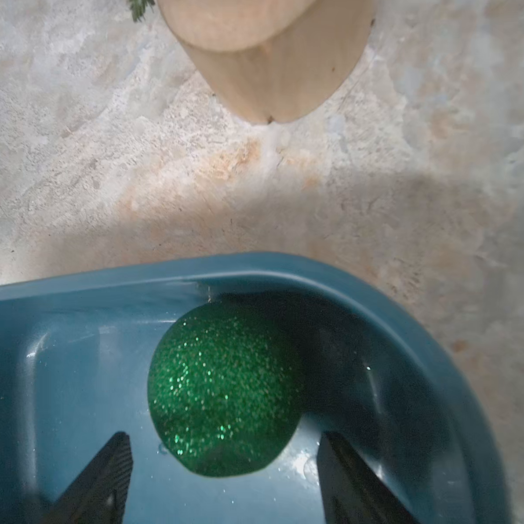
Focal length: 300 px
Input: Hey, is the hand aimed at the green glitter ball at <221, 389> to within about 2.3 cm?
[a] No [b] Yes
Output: [b] Yes
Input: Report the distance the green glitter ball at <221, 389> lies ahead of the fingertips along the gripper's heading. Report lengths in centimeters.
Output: 1.0 cm
